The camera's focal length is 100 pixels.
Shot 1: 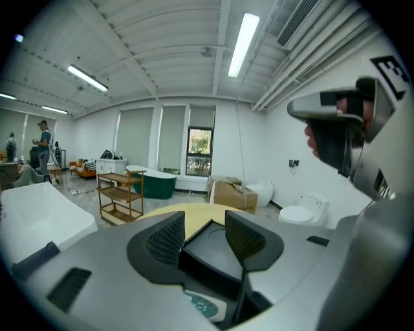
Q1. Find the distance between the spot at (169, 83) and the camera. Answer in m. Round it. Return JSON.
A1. {"value_m": 2.3}

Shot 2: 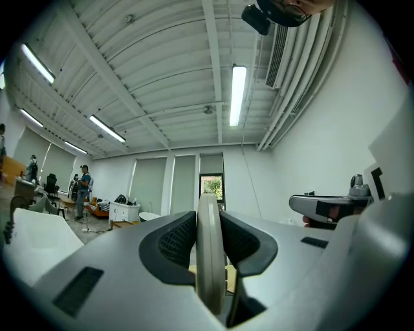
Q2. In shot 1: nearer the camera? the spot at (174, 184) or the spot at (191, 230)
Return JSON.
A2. {"value": "spot at (191, 230)"}

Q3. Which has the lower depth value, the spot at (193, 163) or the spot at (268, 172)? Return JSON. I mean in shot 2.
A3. {"value": "spot at (268, 172)"}

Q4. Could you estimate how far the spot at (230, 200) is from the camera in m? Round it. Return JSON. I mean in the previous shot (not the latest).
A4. {"value_m": 1.6}

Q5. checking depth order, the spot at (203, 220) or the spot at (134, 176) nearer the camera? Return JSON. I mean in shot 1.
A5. {"value": "spot at (203, 220)"}

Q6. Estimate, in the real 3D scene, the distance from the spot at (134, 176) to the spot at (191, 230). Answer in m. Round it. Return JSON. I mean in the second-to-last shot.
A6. {"value_m": 2.4}

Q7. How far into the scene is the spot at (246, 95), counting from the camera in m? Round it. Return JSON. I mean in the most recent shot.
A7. {"value_m": 1.6}

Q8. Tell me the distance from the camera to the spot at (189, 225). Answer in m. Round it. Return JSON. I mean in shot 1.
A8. {"value_m": 0.4}

